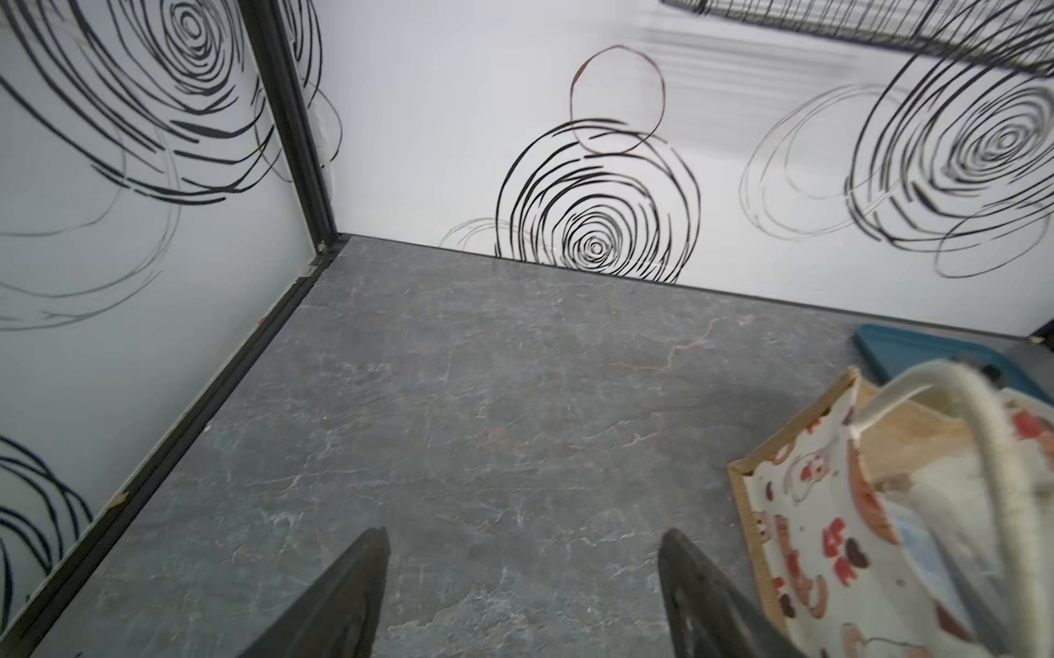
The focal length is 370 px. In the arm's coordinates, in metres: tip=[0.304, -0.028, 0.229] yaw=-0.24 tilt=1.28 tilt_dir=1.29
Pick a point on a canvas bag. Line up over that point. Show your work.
Canvas bag: at (847, 595)
Going straight down, the gripper lands: below the picture
Error right in the picture ≈ 0.206 m
Error up in the picture ≈ 0.023 m
Picture right, in the arm's axes = (cos(yaw), sin(yaw)) = (cos(-0.24), sin(-0.24)) = (0.971, -0.238)
Picture up, in the arm's axes = (-sin(yaw), cos(yaw)) = (0.238, 0.971)
Move = error right * picture right + error up * picture up = 0.206 * (0.971, -0.238) + 0.023 * (0.238, 0.971) = (0.205, -0.027) m
New position = tip + move = (0.304, -0.028) + (0.205, -0.027) = (0.509, -0.055) m
Distance to move = sqrt(0.205^2 + (-0.027)^2) = 0.207 m
Lined up already (within 0.02 m)? 0.207 >= 0.02, so no
